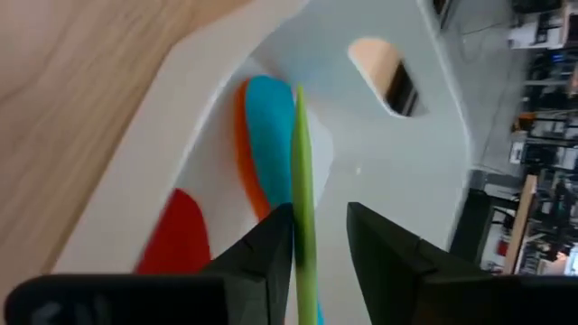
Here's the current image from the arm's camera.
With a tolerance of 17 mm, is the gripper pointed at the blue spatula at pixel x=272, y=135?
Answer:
no
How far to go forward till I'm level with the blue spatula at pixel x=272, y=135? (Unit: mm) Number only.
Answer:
35
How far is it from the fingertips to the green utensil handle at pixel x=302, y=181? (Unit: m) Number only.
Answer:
0.015
